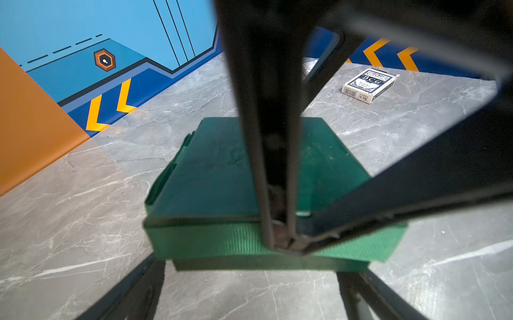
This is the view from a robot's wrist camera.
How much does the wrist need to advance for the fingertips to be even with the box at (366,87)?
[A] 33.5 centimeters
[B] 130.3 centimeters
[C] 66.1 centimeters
[A]
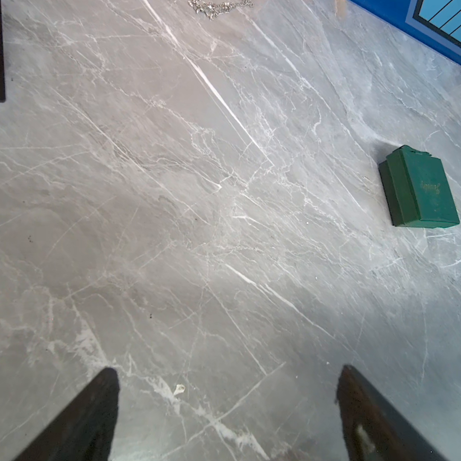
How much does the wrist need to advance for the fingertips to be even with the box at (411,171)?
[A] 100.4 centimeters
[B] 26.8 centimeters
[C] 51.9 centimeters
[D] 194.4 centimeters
[B]
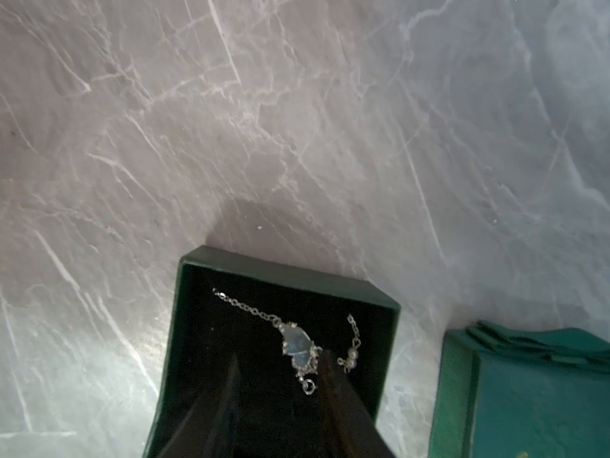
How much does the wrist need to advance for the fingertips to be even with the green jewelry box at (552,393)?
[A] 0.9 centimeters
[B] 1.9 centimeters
[A]
